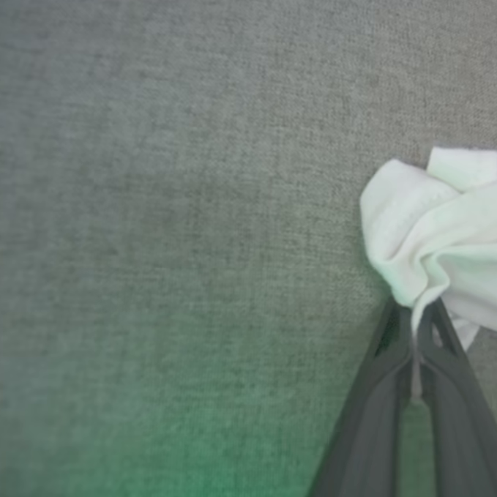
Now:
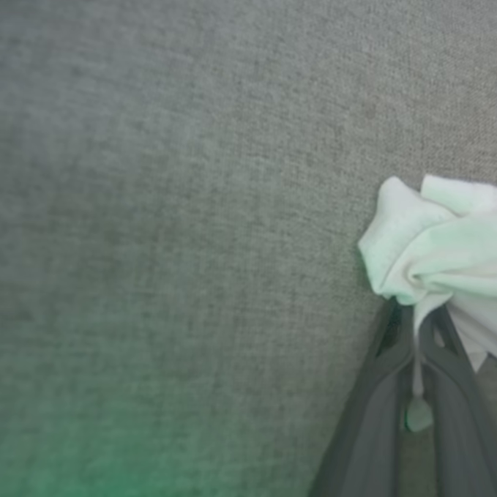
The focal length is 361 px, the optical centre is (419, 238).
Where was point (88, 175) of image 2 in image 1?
[153, 149]
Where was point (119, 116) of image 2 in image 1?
[174, 103]
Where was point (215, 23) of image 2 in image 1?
[243, 26]
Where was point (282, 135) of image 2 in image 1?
[299, 109]
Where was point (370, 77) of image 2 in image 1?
[373, 55]
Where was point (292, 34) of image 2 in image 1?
[305, 28]
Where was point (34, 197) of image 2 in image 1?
[115, 167]
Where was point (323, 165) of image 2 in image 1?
[335, 130]
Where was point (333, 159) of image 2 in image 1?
[342, 125]
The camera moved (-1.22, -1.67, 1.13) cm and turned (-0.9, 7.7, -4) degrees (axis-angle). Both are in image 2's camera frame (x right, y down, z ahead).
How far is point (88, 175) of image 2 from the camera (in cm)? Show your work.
In image 1: (153, 149)
Lens distortion: too large to triangulate
Estimated depth ~ 6.8 cm
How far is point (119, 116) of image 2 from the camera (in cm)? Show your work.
In image 1: (174, 103)
Lens distortion: too large to triangulate
Estimated depth ~ 7.4 cm
